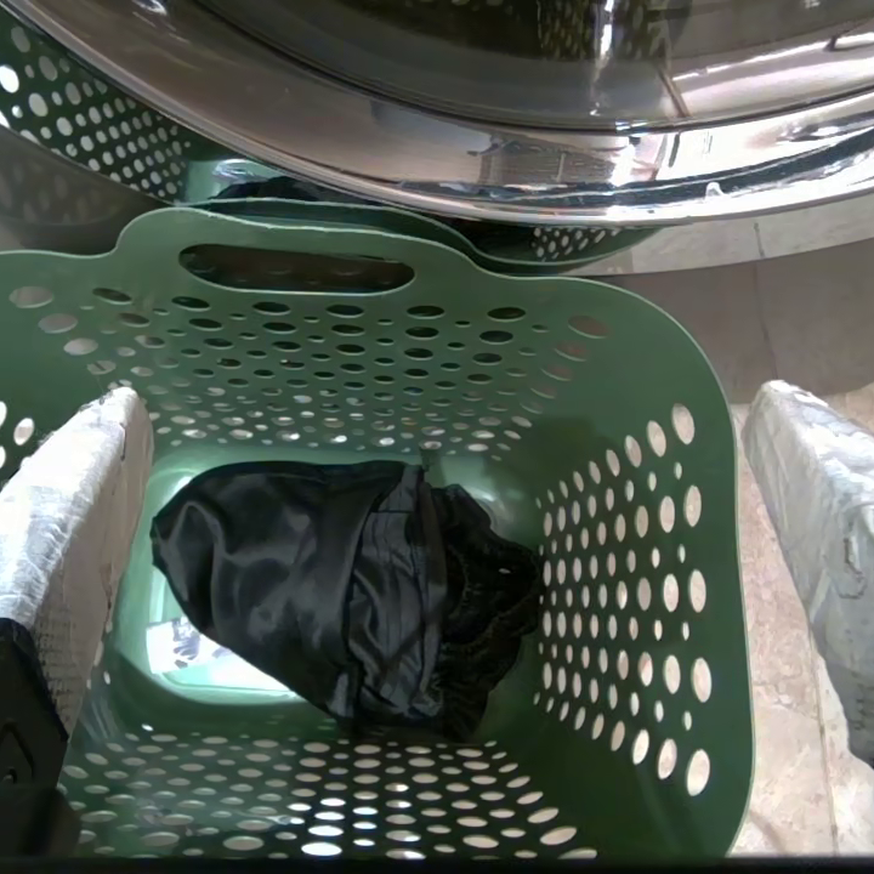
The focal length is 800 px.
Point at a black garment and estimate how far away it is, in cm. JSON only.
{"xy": [330, 562], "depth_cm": 51.7}
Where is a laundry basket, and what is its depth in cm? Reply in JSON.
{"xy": [325, 344], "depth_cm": 43.3}
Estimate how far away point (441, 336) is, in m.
0.41
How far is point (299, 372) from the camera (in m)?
0.48
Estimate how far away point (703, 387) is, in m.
0.35
